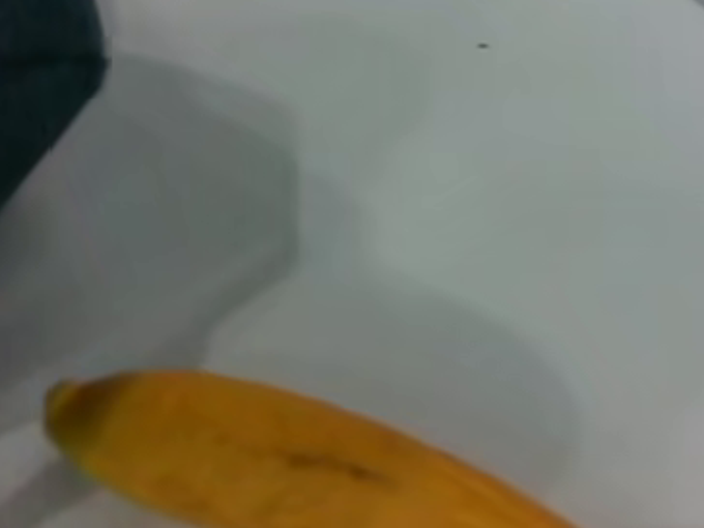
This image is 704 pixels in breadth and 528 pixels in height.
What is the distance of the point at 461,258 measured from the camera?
0.330 metres

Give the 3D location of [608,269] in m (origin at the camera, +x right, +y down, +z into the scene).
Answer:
(0.073, 0.002, 0.330)

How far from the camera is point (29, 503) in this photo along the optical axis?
28.6 centimetres

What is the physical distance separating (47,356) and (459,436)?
0.108m

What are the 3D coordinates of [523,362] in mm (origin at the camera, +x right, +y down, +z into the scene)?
(46, 26, 311)

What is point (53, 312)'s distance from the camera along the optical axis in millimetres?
319

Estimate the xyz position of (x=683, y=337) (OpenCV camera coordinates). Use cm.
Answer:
(9.1, 2.0, 31.8)

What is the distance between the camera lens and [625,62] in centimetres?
37.3

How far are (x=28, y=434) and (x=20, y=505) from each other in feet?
0.062

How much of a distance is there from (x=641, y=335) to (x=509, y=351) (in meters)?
0.038

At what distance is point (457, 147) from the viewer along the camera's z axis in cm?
35.4

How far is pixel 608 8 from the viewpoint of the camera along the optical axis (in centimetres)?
38.6

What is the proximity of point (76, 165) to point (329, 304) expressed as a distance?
0.088 meters

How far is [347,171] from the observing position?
348 mm

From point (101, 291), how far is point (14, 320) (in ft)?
0.076

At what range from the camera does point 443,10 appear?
386mm

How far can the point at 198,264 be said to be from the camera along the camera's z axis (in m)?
0.328
